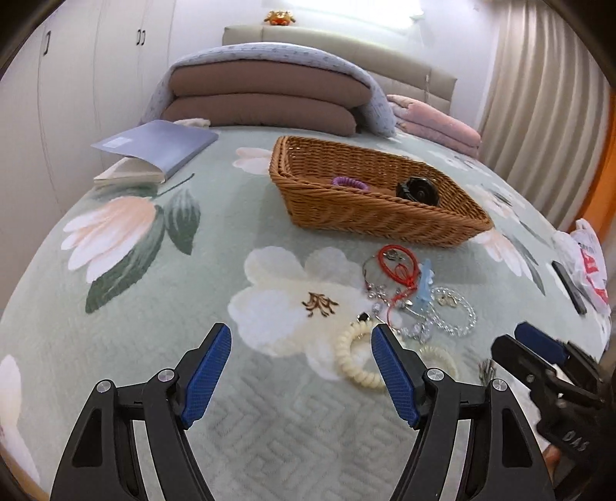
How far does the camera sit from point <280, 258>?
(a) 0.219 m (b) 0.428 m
(a) 0.219 m
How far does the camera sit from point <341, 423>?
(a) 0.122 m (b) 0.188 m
(a) 0.122 m
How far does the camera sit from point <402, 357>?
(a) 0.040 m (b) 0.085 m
(b) 0.085 m
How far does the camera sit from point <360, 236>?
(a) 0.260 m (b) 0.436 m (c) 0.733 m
(a) 0.260 m
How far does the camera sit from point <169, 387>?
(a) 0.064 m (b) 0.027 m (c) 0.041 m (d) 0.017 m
(a) 0.064 m
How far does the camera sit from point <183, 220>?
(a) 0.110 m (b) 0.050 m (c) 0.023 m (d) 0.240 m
(d) 0.240 m
